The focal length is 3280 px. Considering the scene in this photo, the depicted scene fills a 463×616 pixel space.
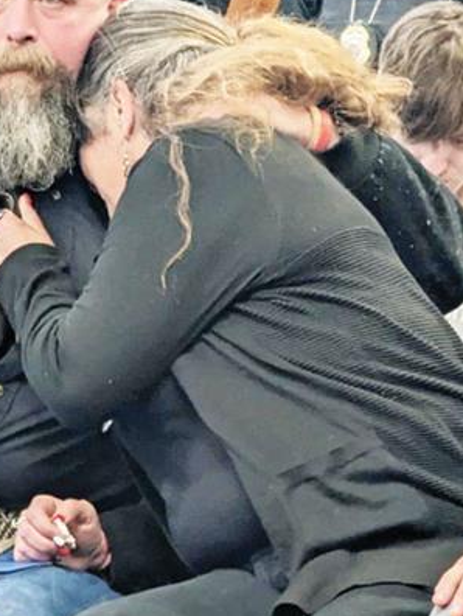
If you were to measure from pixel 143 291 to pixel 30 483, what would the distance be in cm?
62

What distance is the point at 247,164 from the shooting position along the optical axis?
12.8 ft

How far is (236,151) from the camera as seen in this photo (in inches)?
154

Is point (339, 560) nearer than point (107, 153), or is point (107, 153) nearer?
point (339, 560)

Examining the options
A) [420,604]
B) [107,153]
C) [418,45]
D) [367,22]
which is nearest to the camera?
[420,604]

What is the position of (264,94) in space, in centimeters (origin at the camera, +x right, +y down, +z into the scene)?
(4, -27, 410)

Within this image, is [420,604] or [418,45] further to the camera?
[418,45]

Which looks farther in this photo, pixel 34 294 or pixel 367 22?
pixel 367 22

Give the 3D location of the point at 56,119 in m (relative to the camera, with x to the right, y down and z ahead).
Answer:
(-0.23, -0.25, 4.38)

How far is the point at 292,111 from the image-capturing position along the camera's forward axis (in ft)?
13.5

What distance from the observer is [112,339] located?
380 cm

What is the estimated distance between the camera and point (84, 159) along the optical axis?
4.40m

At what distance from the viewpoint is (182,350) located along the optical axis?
384 centimetres

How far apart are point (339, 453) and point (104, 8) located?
114cm

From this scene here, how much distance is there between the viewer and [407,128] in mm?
5806

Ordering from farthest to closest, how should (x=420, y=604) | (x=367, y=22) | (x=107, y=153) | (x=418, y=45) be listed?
(x=367, y=22) > (x=418, y=45) > (x=107, y=153) > (x=420, y=604)

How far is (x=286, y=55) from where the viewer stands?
13.7 ft

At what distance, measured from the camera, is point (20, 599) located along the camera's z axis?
3951 millimetres

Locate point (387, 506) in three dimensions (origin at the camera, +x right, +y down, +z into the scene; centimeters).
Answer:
(17, 22, 365)

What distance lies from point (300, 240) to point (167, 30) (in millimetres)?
560

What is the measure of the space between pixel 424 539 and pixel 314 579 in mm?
148

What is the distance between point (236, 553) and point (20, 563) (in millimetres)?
358

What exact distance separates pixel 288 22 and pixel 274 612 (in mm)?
1043
